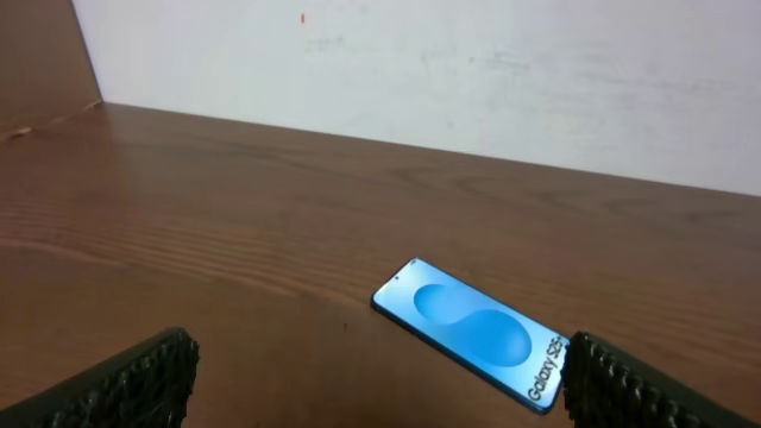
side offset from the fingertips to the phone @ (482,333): right 8.0 cm
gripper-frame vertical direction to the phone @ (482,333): down
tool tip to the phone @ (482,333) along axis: 16.6 cm
